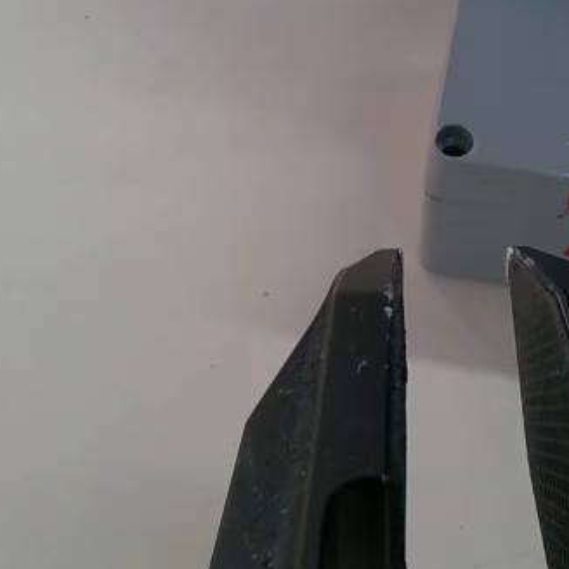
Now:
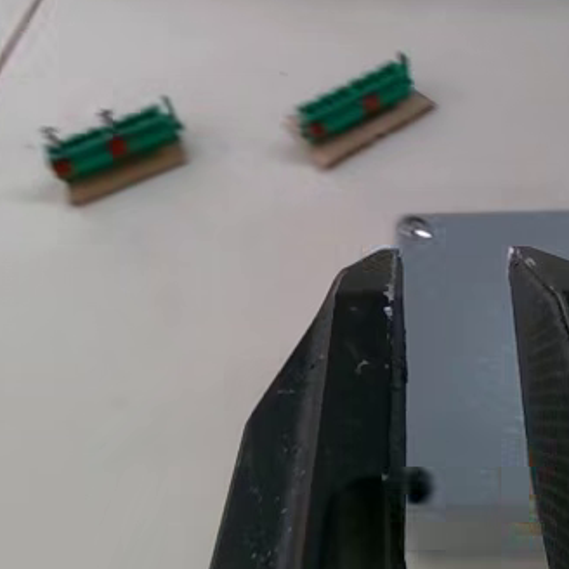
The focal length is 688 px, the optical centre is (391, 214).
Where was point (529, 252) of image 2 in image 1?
on the gripper
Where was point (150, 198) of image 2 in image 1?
out of view
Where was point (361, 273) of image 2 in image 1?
on the gripper
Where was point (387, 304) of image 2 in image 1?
on the gripper
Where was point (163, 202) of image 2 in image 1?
out of view
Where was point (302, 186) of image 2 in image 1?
out of view
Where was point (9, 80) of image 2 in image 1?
out of view
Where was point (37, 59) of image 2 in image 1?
out of view
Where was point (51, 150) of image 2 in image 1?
out of view
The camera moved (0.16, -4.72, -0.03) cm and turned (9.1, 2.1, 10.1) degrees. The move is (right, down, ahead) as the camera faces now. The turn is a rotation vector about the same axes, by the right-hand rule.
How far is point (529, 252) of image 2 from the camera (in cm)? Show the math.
In image 1: it moves with the camera, so can't triangulate
Estimated depth ≈ 9.2 cm
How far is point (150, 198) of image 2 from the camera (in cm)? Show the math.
In image 1: out of view, so can't triangulate
Estimated depth ≈ 25.7 cm
